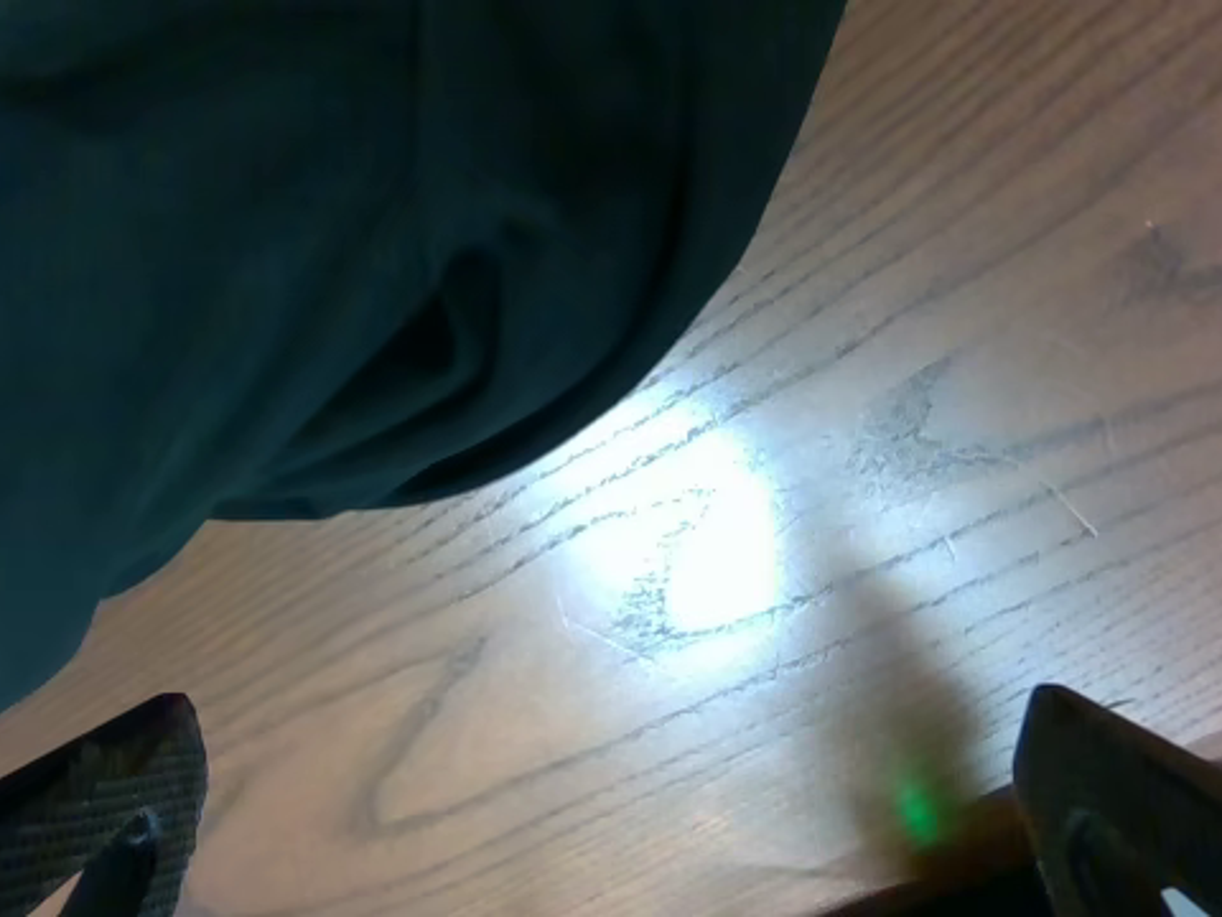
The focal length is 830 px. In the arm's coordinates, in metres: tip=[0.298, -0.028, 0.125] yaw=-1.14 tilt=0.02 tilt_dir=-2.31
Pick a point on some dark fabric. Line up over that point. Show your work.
Dark fabric: pixel (263, 255)
Where the gripper would land: (602, 367)
Offset right in the image ≈ -0.081 m
Offset up in the image ≈ 0.030 m
Image right, in the arm's axes = (cos(yaw), sin(yaw)) = (cos(-1.14), sin(-1.14)) = (0.418, -0.909)
Image up, in the arm's axes = (-sin(yaw), cos(yaw)) = (0.909, 0.418)
Move = offset right × image right + offset up × image up = -0.081 × (0.418, -0.909) + 0.030 × (0.909, 0.418) = (-0.007, 0.086) m
Goal = tip + move = (0.298, -0.028) + (-0.007, 0.086) = (0.291, 0.058) m
Distance to move = √((-0.007)² + 0.086²) = 0.086 m
Lined up before the move (within 0.02 m)? 0.086 ≥ 0.02, so no
